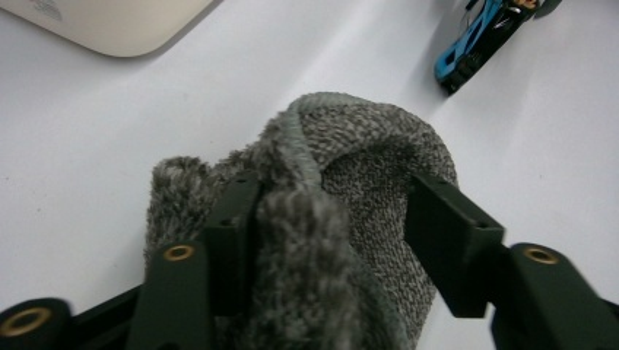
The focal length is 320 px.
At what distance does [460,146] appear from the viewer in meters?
0.20

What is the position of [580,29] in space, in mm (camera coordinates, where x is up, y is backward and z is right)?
(129, -279, 242)

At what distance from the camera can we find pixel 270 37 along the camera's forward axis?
229 millimetres

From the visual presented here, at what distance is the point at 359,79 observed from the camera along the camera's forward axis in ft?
0.72

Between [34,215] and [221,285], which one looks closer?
[221,285]

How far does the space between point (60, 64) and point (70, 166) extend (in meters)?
0.08

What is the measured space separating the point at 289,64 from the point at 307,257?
0.18 meters

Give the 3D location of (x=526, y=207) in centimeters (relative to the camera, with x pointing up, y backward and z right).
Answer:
(-2.0, -18.8, 13.1)

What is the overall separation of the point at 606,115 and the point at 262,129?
0.25 metres

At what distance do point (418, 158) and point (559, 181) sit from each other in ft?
0.45

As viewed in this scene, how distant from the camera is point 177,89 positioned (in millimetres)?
198

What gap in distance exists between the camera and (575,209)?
0.627ft

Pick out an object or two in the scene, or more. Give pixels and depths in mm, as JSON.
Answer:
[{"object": "fuzzy grey knitted cloth", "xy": [351, 175], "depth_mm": 143}]

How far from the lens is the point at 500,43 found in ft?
0.62

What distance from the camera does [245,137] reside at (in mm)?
187

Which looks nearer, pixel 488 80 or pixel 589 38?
pixel 488 80

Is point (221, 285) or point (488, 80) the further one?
point (488, 80)

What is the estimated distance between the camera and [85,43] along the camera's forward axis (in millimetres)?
189
